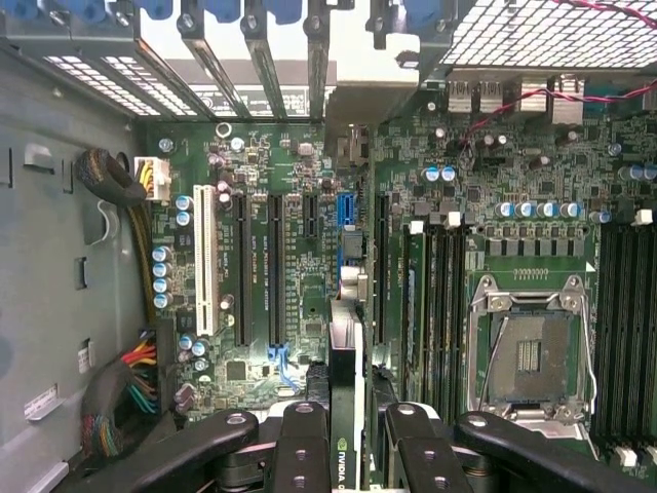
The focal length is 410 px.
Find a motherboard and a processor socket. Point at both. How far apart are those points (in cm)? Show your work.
Motherboard: at (299, 309), depth ~ 24.6 cm
Processor socket: at (528, 353), depth ~ 25.2 cm
Difference in the image plane ~ 14.6 cm
Depth difference = 25.2 - 24.6 = 0.6 cm
Total distance = sqrt(difference in the image plane**2 + depth difference**2) = sqrt(14.6**2 + 0.6**2) = 14.6 cm
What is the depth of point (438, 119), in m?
0.239
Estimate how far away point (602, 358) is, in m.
0.253
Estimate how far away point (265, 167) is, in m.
0.240
